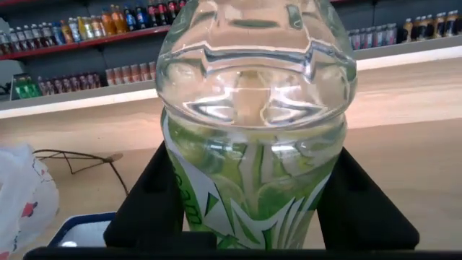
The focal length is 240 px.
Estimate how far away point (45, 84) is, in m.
1.840
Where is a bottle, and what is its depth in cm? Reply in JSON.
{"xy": [108, 22], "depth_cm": 171.6}
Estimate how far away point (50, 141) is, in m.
0.671
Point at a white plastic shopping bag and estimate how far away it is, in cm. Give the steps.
Pixel: (29, 196)
Opposite edges: (29, 146), (29, 243)
Apparent span = 243 - 146 = 97 px
Physical span ≈ 16.5 cm
Distance from the camera = focal length · physical span / apparent span = 240 · 16.5 / 97 = 40.8 cm
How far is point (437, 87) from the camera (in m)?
0.460
